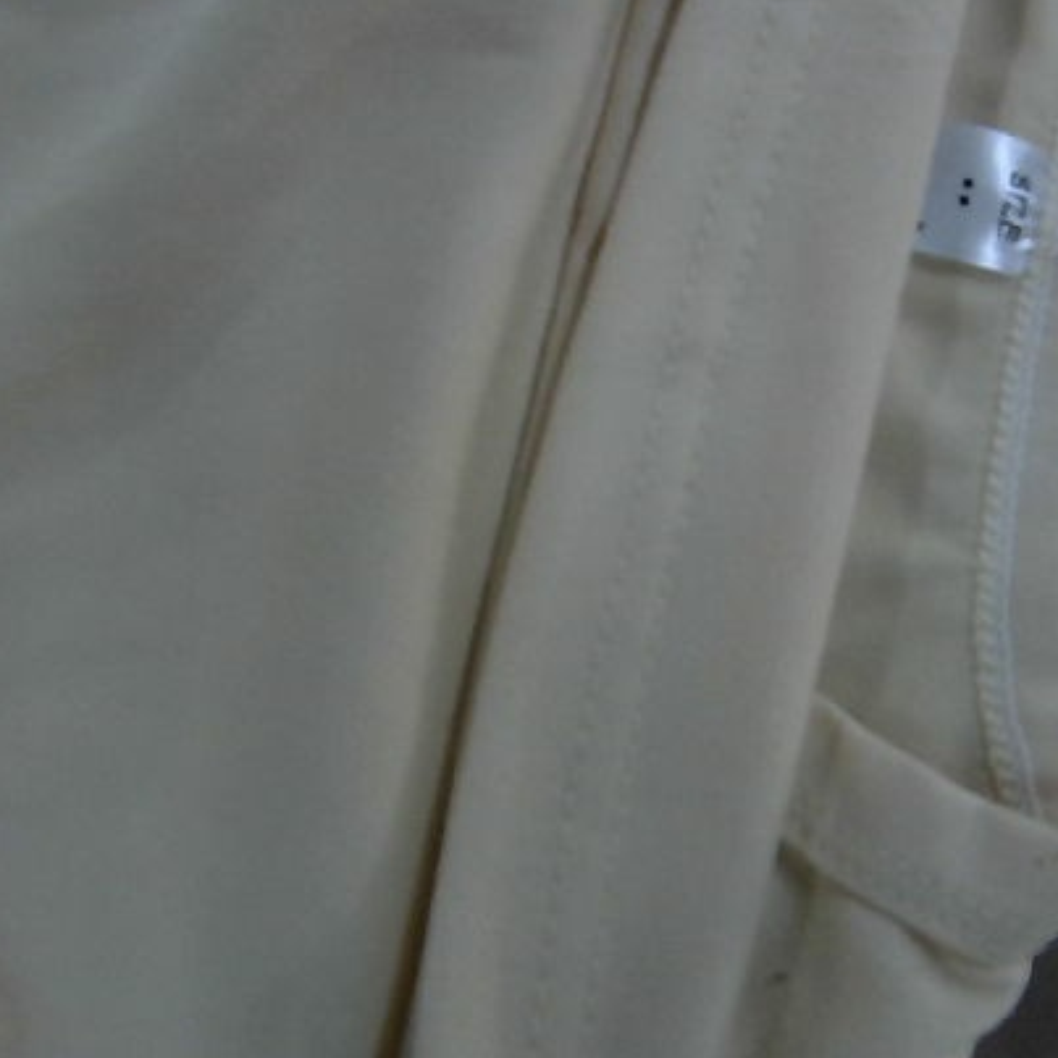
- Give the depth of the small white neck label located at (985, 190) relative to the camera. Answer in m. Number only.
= 0.168
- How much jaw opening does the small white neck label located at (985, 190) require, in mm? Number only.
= 16
